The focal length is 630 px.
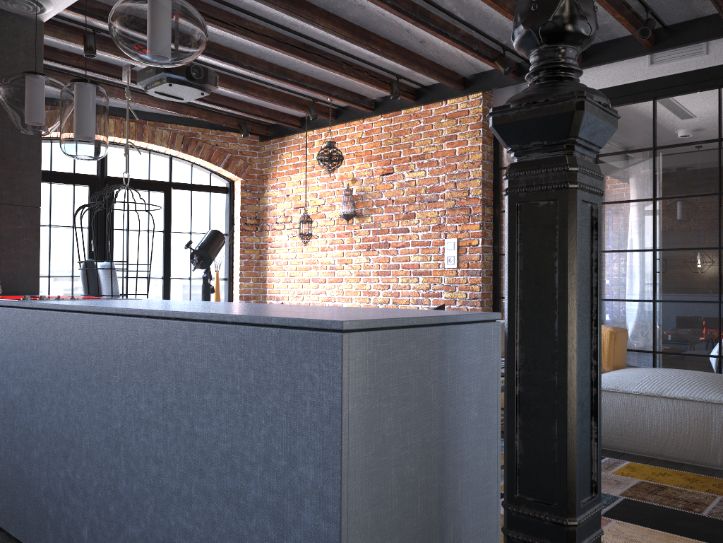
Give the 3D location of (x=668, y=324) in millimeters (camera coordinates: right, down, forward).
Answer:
(2223, 357, 4538)

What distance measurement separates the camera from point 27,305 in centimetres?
216

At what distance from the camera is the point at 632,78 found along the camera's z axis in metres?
4.70

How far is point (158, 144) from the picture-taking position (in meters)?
6.68

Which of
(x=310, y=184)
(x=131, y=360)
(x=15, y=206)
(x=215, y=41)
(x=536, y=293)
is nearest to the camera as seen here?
(x=536, y=293)

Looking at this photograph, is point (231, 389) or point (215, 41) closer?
point (231, 389)

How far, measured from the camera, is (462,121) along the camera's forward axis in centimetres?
549

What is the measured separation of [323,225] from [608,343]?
3.28 meters

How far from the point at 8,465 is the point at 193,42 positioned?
1.68 m

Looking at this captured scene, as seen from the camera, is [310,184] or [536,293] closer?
[536,293]

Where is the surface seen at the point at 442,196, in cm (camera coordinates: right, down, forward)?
(72, -70, 561)

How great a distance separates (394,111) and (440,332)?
4.84m

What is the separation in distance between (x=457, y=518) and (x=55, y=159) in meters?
44.4

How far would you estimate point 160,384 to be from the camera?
5.23ft

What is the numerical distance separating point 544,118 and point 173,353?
3.35 ft

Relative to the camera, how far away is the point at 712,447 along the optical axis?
3157 mm

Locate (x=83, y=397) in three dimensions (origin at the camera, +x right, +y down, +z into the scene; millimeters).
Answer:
(-831, 365, 1872)

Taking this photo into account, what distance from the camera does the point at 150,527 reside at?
1612 mm

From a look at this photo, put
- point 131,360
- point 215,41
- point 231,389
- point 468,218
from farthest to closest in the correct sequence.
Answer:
point 468,218 → point 215,41 → point 131,360 → point 231,389

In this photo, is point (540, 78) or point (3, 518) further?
point (3, 518)

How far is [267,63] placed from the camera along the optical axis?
5.10m

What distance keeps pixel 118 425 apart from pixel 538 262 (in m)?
1.22

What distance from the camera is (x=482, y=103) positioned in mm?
5358
